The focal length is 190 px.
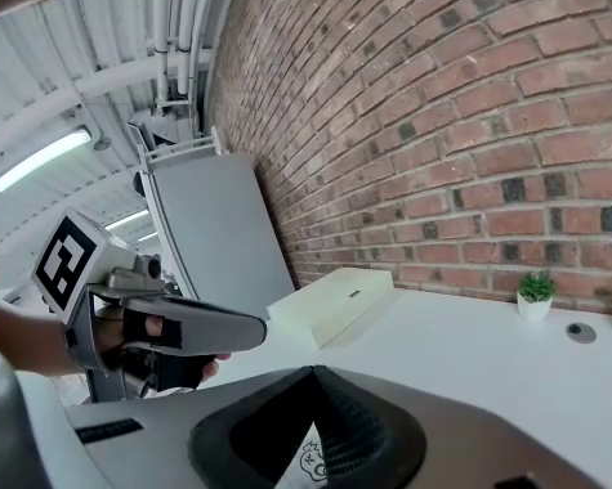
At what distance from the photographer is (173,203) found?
85.1 cm

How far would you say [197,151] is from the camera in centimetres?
143.4

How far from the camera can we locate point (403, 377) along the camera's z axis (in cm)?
23.7

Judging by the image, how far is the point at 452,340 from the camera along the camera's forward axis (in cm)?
26.6

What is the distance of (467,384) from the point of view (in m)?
0.174

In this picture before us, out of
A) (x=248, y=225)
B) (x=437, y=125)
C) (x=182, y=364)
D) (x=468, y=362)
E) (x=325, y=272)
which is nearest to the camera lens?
(x=182, y=364)

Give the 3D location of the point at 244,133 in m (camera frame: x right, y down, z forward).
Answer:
(-0.401, -0.729, 1.177)

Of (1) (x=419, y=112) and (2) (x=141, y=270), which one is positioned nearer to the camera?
(2) (x=141, y=270)

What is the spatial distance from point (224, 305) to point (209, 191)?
590 mm

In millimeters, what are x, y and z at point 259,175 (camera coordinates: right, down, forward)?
(-287, -431, 1182)

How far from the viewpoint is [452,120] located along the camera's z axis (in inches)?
11.71

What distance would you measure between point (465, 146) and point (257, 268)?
981mm

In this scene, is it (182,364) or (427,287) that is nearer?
(182,364)

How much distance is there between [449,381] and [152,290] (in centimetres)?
38.2

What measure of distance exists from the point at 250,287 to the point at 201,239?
0.349m

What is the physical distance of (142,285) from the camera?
13.8 centimetres

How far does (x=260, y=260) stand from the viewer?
1.038 meters
